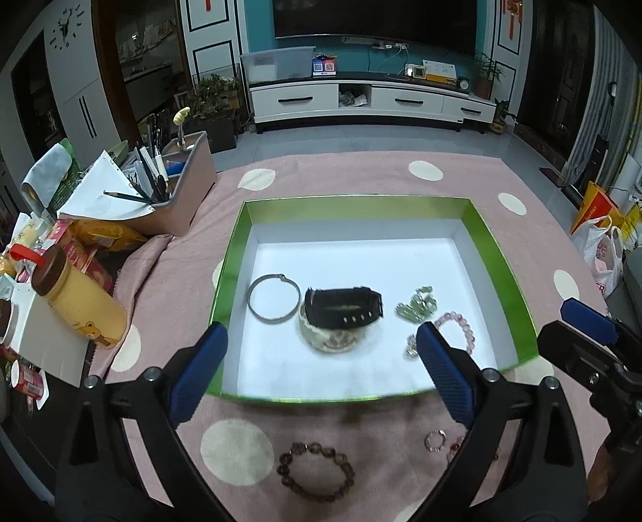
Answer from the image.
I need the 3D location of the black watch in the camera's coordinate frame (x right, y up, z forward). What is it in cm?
(1.8, -4.4, 19.5)
